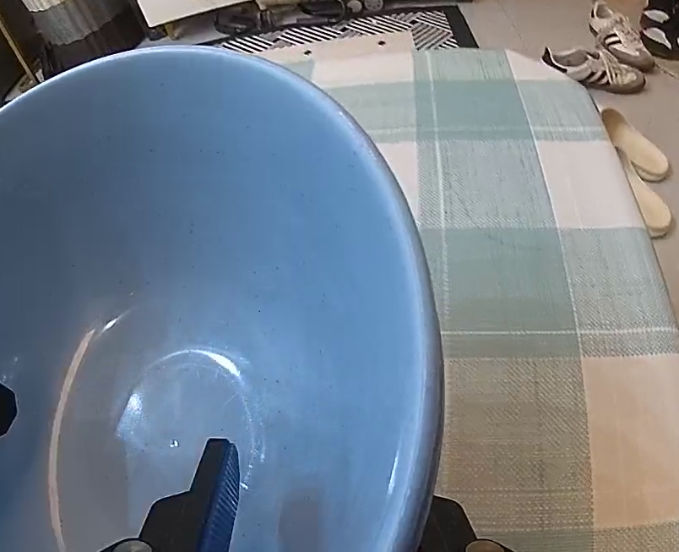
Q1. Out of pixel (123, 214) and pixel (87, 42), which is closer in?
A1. pixel (123, 214)

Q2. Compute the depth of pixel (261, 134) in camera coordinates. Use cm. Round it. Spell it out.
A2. thirteen centimetres

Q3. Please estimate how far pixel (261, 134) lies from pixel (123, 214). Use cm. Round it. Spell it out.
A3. six centimetres

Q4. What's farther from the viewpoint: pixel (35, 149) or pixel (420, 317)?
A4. pixel (35, 149)

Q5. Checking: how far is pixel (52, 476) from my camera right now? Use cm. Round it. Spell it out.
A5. fifteen centimetres

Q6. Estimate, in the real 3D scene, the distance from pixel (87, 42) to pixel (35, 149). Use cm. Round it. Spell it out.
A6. one hundred fifty-nine centimetres

